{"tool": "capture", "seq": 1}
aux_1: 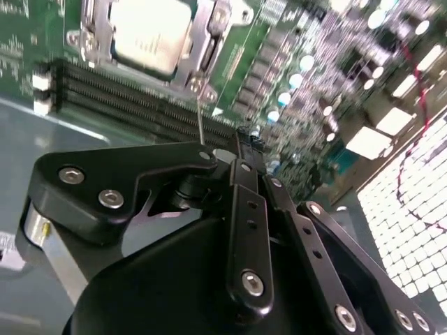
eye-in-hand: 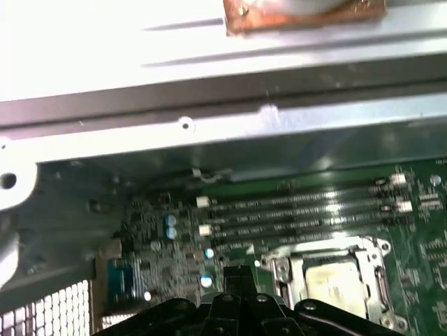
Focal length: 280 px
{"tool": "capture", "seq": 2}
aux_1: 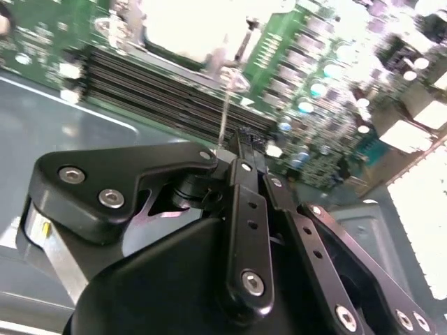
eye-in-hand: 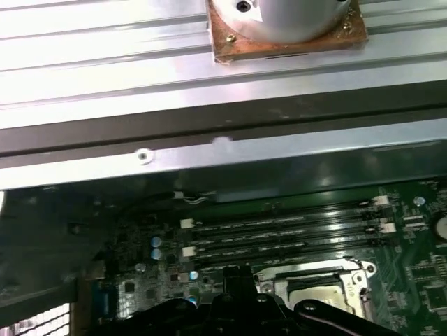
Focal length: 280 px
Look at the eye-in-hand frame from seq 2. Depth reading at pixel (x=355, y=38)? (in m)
0.275 metres

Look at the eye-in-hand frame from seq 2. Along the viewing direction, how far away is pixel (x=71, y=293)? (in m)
0.177 metres

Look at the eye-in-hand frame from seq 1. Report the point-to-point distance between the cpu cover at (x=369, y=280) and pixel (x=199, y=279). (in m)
0.125 metres

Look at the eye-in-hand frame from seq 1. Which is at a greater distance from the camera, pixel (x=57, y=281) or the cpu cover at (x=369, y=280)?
The cpu cover at (x=369, y=280)

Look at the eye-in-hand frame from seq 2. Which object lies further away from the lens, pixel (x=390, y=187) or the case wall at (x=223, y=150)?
Pixel (x=390, y=187)

